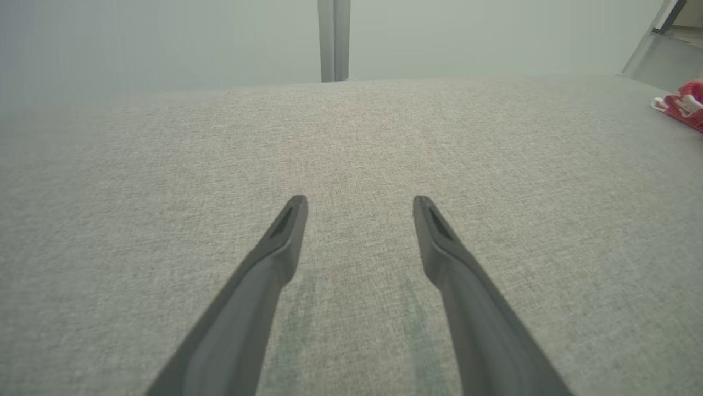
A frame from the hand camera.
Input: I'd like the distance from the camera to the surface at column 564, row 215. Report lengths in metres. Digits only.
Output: 0.167
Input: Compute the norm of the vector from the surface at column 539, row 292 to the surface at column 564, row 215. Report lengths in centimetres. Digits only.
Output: 6.5
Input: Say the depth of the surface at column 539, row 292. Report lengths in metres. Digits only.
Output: 0.130
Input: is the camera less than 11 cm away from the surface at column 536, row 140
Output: No.
